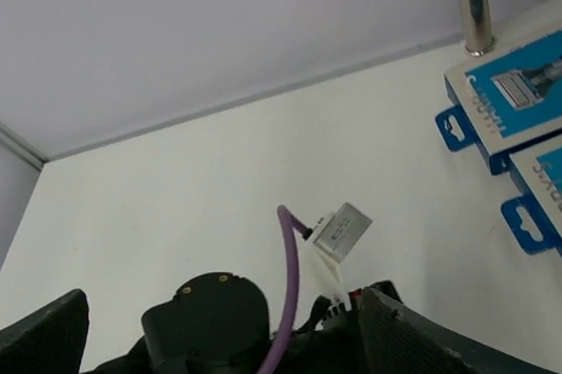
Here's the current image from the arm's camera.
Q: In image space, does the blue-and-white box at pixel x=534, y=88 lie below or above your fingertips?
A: In the image, the blue-and-white box at pixel x=534, y=88 is above the fingertips.
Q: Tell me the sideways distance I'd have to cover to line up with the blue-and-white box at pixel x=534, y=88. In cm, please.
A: For the blue-and-white box at pixel x=534, y=88: 26.6 centimetres to the right.
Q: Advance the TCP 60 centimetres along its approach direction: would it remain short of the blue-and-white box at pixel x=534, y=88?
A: no
